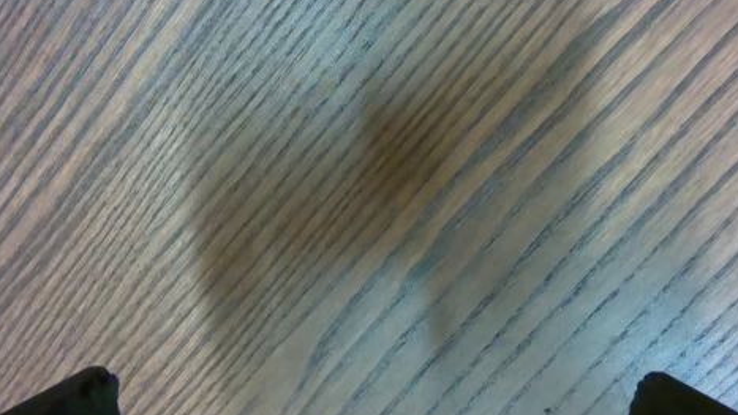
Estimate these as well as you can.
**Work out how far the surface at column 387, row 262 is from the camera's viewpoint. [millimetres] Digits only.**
156

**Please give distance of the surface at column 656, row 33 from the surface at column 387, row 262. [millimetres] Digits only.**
99

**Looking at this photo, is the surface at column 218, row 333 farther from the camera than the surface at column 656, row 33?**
Yes

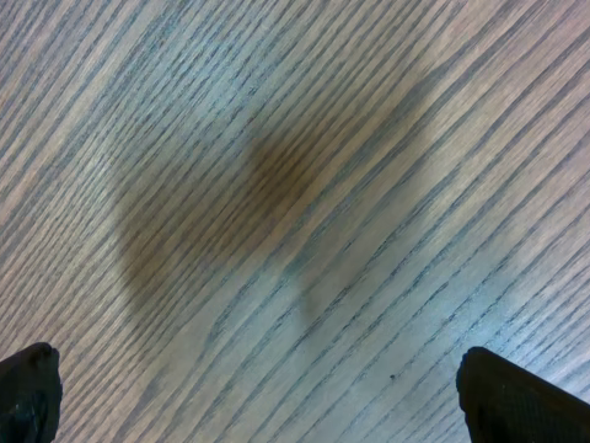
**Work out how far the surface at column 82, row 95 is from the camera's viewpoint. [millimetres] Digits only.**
140

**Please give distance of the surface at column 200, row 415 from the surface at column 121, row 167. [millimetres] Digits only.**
111

